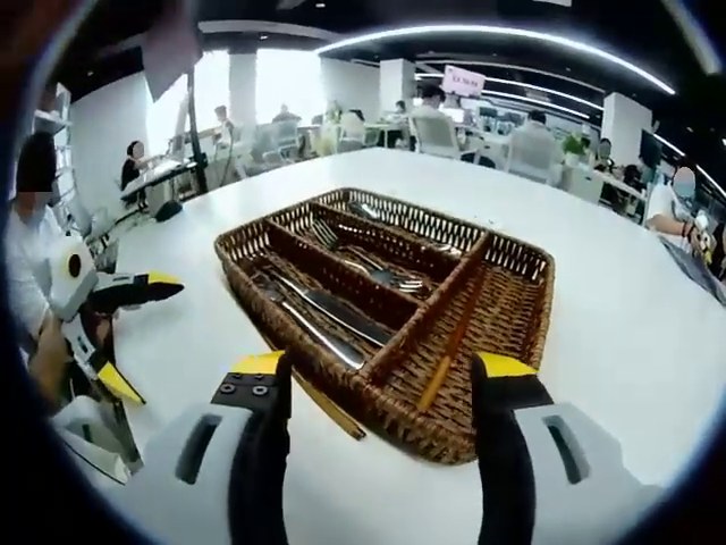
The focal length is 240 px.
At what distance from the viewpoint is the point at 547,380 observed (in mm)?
157

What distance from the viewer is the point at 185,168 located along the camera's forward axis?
58.6 cm

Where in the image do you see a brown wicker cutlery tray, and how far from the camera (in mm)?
(516, 267), 279 mm

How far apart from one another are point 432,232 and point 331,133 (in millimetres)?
3553

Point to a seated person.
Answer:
(34, 261)

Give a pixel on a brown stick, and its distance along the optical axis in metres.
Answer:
[458,334], 0.207 metres

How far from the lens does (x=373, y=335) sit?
209 millimetres

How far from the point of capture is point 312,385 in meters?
0.166

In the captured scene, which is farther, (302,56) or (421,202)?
(302,56)

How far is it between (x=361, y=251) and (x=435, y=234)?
112 mm

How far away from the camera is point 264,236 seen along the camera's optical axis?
0.318m

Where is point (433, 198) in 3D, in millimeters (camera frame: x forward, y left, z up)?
(526, -132, 126)

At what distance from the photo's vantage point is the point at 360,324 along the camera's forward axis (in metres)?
0.220

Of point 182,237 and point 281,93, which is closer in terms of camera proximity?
point 182,237

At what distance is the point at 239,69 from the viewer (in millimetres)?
2481

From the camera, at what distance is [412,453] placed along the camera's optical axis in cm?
12.3

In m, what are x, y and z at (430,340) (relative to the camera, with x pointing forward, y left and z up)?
(0.203, -0.049, -0.078)

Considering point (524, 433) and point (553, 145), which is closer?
point (524, 433)

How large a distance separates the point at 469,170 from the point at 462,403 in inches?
33.45

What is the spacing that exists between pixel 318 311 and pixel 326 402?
0.097 metres
